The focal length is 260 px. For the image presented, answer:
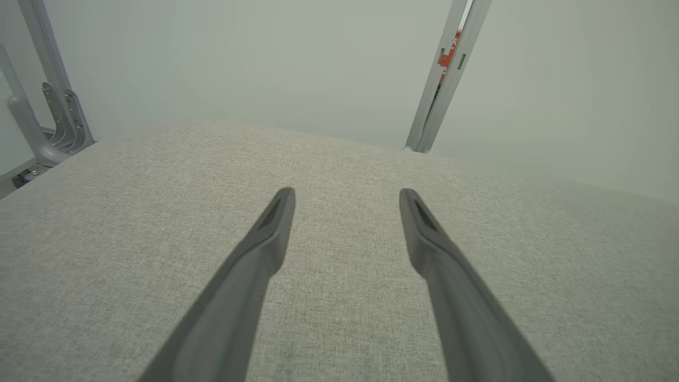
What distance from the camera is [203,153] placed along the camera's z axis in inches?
12.46

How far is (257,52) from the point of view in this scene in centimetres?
61.8

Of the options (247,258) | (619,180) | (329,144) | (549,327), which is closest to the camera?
(247,258)

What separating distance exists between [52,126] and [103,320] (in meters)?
0.979

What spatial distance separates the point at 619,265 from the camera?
26.2cm

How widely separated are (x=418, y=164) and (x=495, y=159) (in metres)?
0.486

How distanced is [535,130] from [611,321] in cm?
62.1

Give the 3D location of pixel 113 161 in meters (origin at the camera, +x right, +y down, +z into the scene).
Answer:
(-0.257, -0.024, 0.286)

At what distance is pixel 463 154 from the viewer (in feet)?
2.413

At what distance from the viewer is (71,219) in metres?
0.210

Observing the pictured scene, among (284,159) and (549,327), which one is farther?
(284,159)

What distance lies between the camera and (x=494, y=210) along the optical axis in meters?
0.305

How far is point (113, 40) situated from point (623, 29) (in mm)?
1209

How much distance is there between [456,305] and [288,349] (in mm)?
135

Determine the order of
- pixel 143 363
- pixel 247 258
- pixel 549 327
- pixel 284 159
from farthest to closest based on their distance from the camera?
1. pixel 284 159
2. pixel 549 327
3. pixel 143 363
4. pixel 247 258

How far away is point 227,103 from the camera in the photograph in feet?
2.282

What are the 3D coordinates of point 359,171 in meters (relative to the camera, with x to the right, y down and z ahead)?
(0.025, -0.013, 0.330)

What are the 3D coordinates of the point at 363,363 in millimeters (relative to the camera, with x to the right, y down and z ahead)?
(15, 113, 157)

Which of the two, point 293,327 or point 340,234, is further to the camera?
point 340,234

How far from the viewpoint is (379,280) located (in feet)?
0.667

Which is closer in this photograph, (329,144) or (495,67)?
(329,144)

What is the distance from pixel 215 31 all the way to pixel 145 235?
0.576 metres

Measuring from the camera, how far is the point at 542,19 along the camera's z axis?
542 mm
